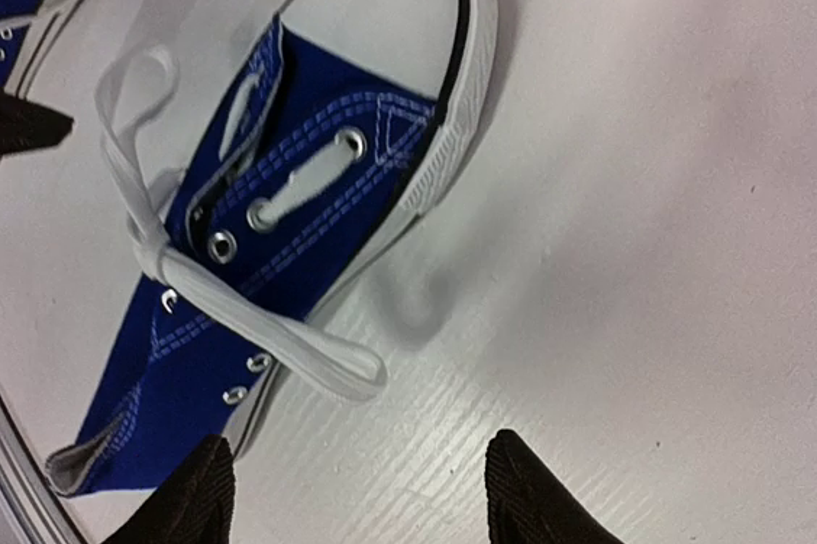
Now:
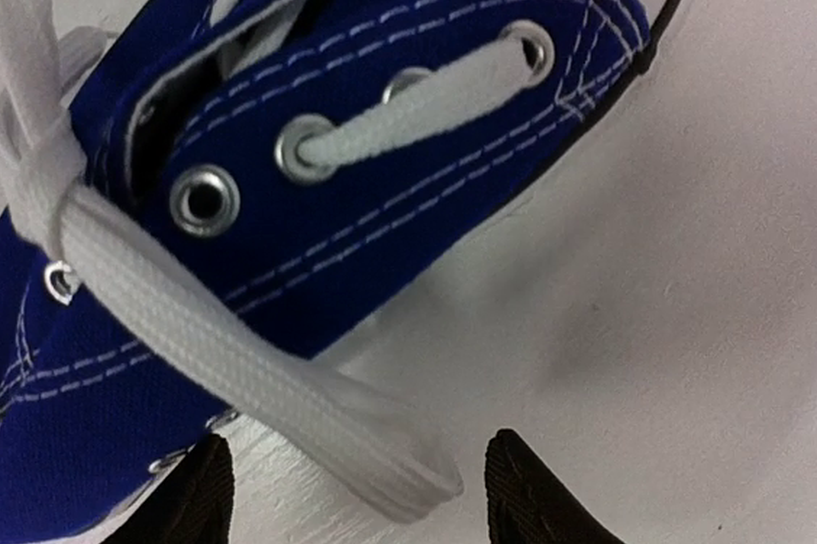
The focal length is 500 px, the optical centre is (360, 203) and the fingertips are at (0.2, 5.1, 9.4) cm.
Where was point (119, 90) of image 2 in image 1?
[183, 202]
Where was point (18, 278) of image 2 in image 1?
[149, 309]
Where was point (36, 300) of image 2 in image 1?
[159, 313]
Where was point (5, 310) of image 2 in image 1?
[143, 329]
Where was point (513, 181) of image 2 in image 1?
[371, 209]
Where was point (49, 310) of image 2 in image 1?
[166, 316]
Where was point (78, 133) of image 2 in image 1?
[166, 226]
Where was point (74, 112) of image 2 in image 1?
[168, 217]
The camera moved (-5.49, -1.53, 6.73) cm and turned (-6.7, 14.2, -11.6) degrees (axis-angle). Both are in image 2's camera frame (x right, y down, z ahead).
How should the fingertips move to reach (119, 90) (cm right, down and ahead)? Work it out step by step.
In image 1: (183, 202)
Lens distortion: too large to triangulate
Depth by eye ≈ 9.4 cm
Right of the camera ≈ -5.0 cm
Down from the camera ≈ -2.4 cm
From the fingertips = (right, down, depth) - fingertips = (-5.0, -2.4, 9.4) - (0.2, 5.1, 9.4) = (-5.2, -7.5, 0.0) cm
Between the fingers? no
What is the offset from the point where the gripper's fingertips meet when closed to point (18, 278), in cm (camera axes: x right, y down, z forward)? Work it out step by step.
In image 1: (149, 309)
Lens distortion: large, but it has little effect on this depth
Corrected for the turn = (149, 309) rotated by (6.7, -14.2, 11.6) degrees = (-27, 197)
Shift in y = 197 - 278 = -81 px
Pixels from centre = 197 - 203 = -6 px
Depth = (focal length × move down - pixels from centre × move ahead) / shift = (500 × (-1.53) - (-6) × 6.73) / (-81) = (-765 - (-40.38)) / (-81) = -724.62 / (-81) = 8.9 cm
Right of the camera ≈ -7.4 cm
Down from the camera ≈ 1.6 cm
From the fingertips = (right, down, depth) - fingertips = (-7.4, 1.6, 8.9) - (0.2, 5.1, 9.4) = (-7.6, -3.5, -0.5) cm
Between the fingers? no
